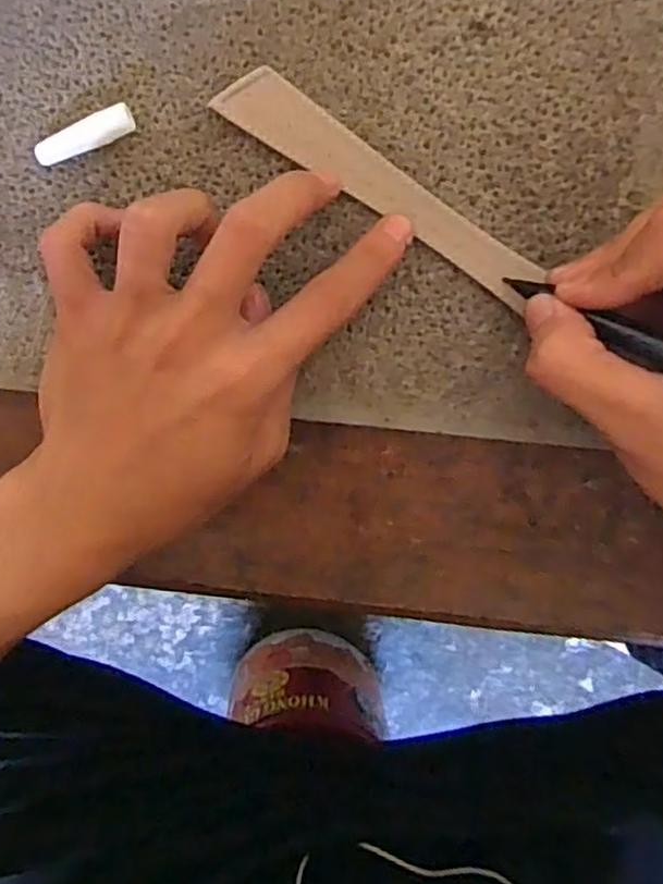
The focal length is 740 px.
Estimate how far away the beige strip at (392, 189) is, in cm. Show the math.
Opposite edges: (234, 81), (534, 281)
True size ≈ 12.9 cm
Size in pixels = sqrt((534 - 234)^2 + (281 - 81)^2) = 361 px
Distance = focal length * true size / size in pixels = 740 * 12.9 / 361 = 26.4 cm
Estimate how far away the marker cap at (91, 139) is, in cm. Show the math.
Opposite edges: (35, 160), (131, 112)
True size ≈ 3.9 cm
Size in pixels = sqrt((131 - 35)^2 + (160 - 112)^2) = 107 px
Distance = focal length * true size / size in pixels = 740 * 3.9 / 107 = 27.0 cm
